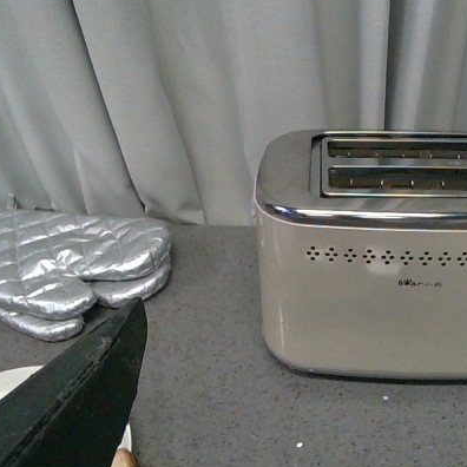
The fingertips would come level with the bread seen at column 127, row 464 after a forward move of 11.0 cm.
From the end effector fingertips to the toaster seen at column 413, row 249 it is 23.9 cm.
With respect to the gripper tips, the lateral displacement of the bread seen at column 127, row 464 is 12.0 cm to the left.
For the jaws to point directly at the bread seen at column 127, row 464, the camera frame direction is down.
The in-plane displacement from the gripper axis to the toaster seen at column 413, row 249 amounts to 7.6 cm to the right and 12.0 cm down.
